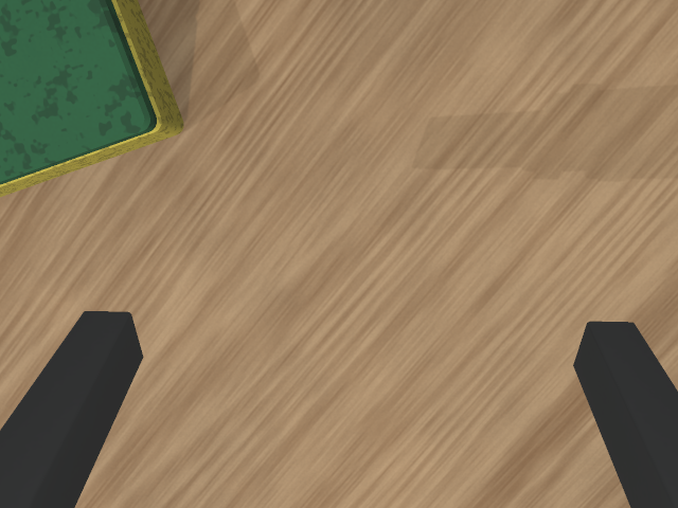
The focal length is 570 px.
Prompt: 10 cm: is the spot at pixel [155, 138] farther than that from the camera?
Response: yes

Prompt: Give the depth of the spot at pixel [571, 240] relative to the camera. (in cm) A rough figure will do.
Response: 16 cm

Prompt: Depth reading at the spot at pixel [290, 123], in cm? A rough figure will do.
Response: 16 cm

